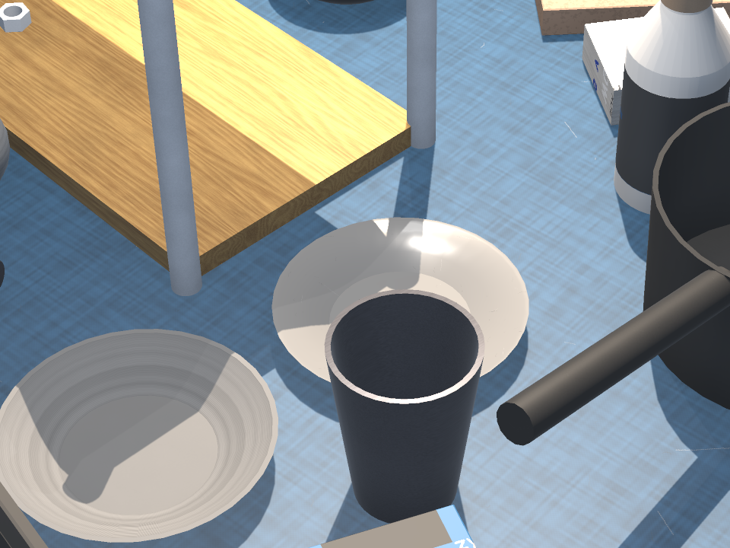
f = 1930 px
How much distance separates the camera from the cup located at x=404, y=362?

99.6 cm

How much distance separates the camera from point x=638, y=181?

115.5 cm

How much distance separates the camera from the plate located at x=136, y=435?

103.7 cm

